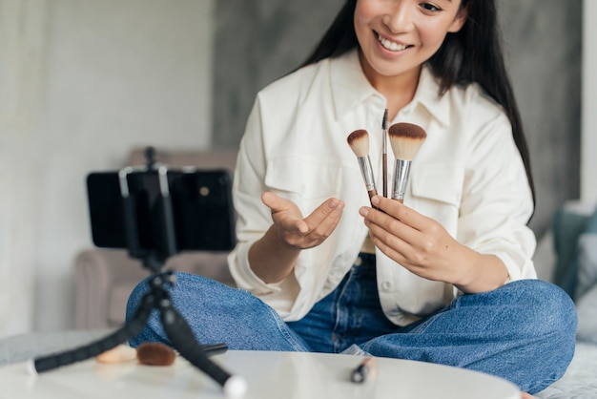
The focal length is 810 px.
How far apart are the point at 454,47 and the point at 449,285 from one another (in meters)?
0.46

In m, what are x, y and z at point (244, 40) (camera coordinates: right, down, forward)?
(-0.26, -0.75, 3.86)

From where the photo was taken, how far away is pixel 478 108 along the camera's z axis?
4.86 feet

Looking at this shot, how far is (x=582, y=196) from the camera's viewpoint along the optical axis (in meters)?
2.38

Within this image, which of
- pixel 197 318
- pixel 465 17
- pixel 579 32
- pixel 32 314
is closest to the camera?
pixel 197 318

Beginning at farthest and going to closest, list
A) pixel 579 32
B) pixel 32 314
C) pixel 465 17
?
1. pixel 32 314
2. pixel 579 32
3. pixel 465 17

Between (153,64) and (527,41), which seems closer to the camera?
(527,41)

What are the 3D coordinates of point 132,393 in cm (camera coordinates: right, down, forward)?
(-15, 18, 74)

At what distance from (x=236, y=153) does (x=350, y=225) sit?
6.68 ft

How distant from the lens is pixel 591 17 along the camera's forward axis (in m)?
2.33

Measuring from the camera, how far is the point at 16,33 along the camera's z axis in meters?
2.94

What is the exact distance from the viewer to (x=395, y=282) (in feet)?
4.39

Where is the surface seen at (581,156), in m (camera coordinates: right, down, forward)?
(0.87, -0.13, 2.50)

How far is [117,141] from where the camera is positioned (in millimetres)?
3490

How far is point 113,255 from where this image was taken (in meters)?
2.92

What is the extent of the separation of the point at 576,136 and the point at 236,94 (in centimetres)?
178

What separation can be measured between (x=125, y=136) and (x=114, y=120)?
82mm

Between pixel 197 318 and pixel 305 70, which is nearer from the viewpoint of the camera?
pixel 197 318

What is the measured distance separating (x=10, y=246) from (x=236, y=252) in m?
1.84

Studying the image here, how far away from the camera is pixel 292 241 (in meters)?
1.14

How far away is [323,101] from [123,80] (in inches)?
86.9

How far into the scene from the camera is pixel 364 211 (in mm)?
1015
